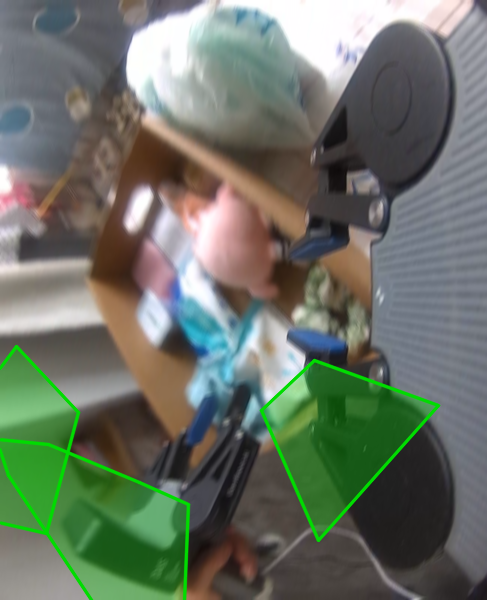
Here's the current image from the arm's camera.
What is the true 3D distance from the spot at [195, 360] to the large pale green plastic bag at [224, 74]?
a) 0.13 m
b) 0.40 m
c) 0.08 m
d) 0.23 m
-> b) 0.40 m
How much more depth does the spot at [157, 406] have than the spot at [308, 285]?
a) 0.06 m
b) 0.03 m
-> a) 0.06 m
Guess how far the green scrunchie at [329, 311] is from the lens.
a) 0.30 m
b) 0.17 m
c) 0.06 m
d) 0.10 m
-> a) 0.30 m
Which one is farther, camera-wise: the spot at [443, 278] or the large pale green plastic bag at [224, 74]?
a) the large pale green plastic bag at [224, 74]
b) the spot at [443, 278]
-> a) the large pale green plastic bag at [224, 74]
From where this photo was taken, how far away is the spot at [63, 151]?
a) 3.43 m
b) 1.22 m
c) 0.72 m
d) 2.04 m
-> b) 1.22 m
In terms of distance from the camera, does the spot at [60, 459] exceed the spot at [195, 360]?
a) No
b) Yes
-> b) Yes
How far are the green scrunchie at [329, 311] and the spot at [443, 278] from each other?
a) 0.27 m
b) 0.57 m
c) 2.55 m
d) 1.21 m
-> a) 0.27 m
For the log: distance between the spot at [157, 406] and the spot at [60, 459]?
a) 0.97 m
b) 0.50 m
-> a) 0.97 m
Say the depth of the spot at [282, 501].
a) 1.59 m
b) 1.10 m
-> b) 1.10 m
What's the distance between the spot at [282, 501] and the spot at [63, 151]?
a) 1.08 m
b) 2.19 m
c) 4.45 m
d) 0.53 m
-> b) 2.19 m
